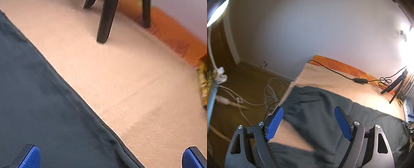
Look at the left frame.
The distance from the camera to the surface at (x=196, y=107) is 214 mm.
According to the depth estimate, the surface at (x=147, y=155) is 179 mm from the camera.
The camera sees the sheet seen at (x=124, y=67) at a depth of 236 mm.
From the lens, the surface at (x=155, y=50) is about 260 mm away.
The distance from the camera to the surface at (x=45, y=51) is 238 mm.
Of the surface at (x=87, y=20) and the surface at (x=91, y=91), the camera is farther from the surface at (x=87, y=20).
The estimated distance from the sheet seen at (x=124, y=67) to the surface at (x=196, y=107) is 98 mm.
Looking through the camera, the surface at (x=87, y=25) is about 272 mm away.
